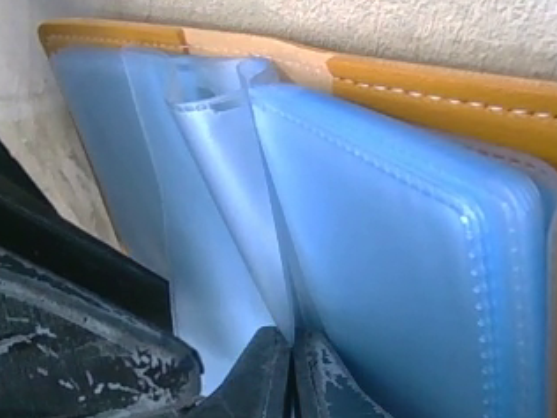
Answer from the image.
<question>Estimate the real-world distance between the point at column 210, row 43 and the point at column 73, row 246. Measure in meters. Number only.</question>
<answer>0.054</answer>
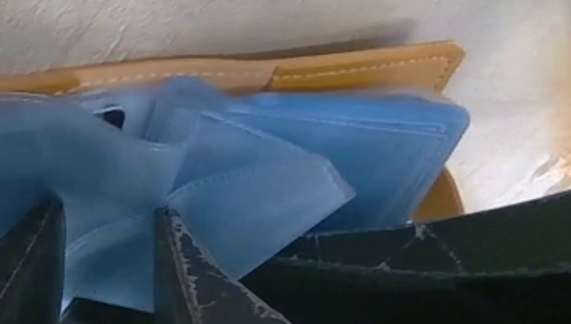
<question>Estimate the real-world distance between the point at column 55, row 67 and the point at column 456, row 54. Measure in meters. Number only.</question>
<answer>0.116</answer>
